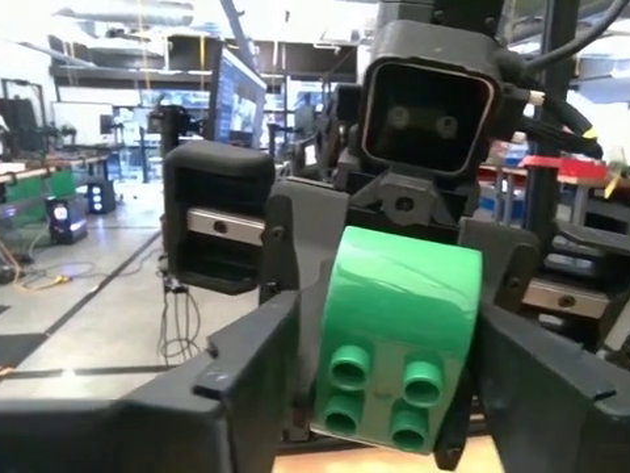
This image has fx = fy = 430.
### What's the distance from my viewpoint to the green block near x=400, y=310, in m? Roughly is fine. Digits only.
0.09

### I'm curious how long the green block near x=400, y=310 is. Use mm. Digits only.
52

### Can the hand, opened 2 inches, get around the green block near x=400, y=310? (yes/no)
Yes.

